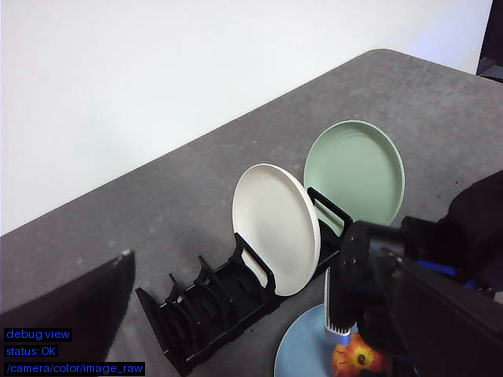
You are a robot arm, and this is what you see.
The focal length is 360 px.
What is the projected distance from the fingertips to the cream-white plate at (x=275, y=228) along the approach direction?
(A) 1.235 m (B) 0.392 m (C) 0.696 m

(B)

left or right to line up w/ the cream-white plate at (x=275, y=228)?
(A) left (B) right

(B)

